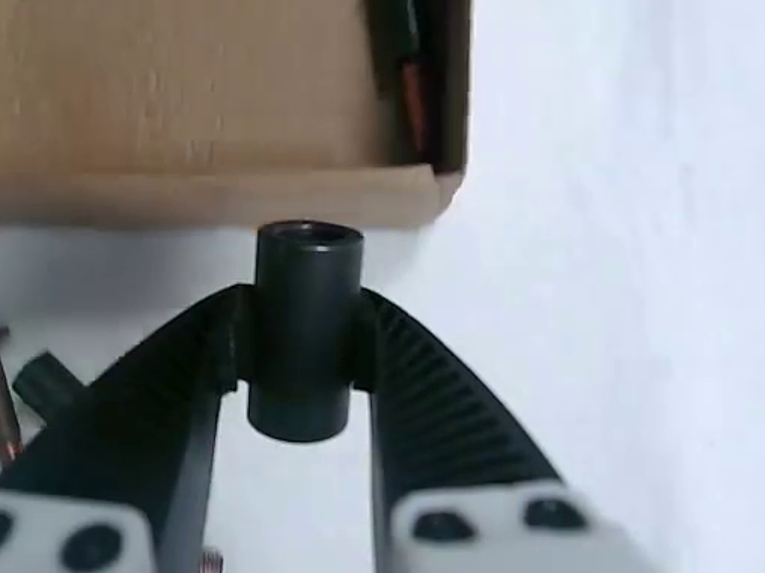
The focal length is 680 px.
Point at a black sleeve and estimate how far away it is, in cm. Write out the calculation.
Pixel: (304, 304)
Opposite edges: (289, 441), (309, 222)
Span in the image = sqrt((309 - 289)**2 + (441 - 222)**2) = 220 px
Actual span ~ 4.3 cm
Depth = focal length * actual span / span in the image = 680 * 4.3 / 220 = 13.3 cm
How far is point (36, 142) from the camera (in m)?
0.255
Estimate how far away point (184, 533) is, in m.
0.084
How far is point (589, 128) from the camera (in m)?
0.229
